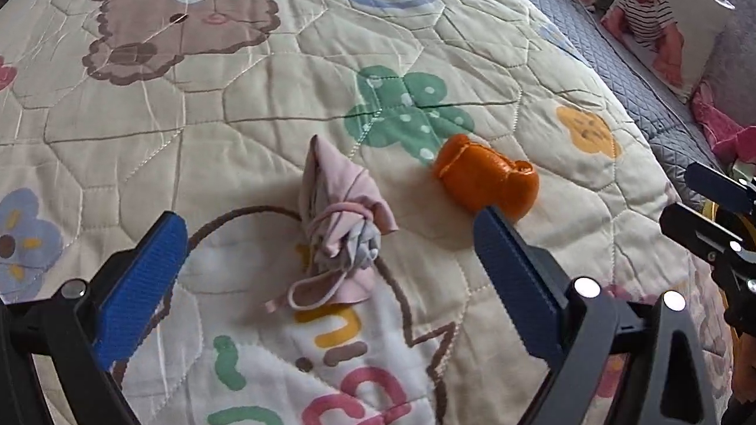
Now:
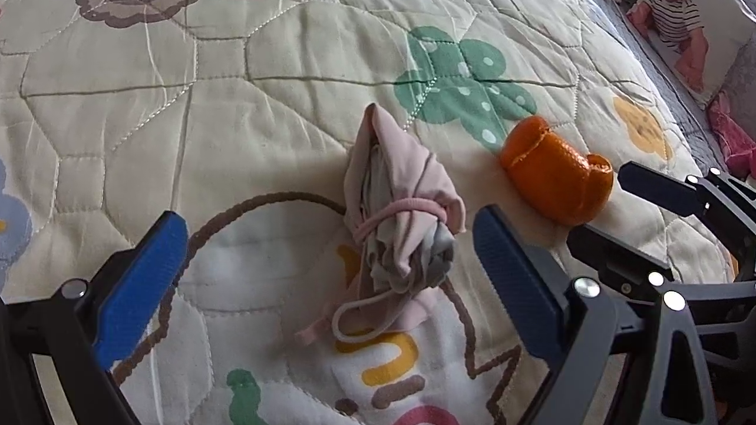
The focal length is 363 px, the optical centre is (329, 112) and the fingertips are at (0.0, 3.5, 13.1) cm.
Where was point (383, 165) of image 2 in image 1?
[322, 181]
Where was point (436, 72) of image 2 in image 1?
[381, 104]
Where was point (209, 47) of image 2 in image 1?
[194, 98]
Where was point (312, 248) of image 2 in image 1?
[276, 246]
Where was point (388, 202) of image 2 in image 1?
[325, 206]
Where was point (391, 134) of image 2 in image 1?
[328, 157]
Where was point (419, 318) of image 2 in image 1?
[359, 295]
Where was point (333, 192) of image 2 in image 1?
[292, 204]
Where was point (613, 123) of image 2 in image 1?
[554, 131]
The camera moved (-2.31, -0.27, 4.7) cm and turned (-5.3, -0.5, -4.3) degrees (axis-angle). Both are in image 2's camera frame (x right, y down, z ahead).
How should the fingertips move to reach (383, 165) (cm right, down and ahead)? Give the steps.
Same point in image 1: (322, 181)
Lens distortion: small
With the camera's turn undone = (322, 181) rotated by (5.3, 0.5, 4.3) degrees = (321, 146)
Disparity in x = 321 − 383 = -62 px
Pixels from centre = 321 − 329 = -8 px
Depth = (focal length × move right − pixels from centre × move ahead) / disparity = (363 × (-2.31) − (-8) × 4.7) / (-62) = (-838.53 − (-37.6)) / (-62) = -800.93 / (-62) = 12.9 cm
Right of the camera = (x − centre x) × depth / focal length = (383 − 329) × 12.9 / 363 = 1.9 cm
Down from the camera = (y − centre y) × depth / focal length = (165 − 112) × 12.9 / 363 = 1.9 cm
Offset = (right, down, depth) − fingertips = (1.9, 1.9, 12.9) − (0.0, 3.5, 13.1) = (1.9, -1.6, -0.2) cm
If I closed now, would that point be between the fingertips? maybe
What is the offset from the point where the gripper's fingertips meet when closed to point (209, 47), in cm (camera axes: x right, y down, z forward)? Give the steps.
Same point in image 1: (194, 98)
Lens distortion: too large to triangulate
Depth ≈ 18.6 cm
Right of the camera ≈ -6.5 cm
Down from the camera ≈ -3.5 cm
Offset = (right, down, depth) − fingertips = (-6.5, -3.5, 18.6) − (0.0, 3.5, 13.1) = (-6.5, -7.0, 5.5) cm
If I closed now, would that point be between the fingertips? no
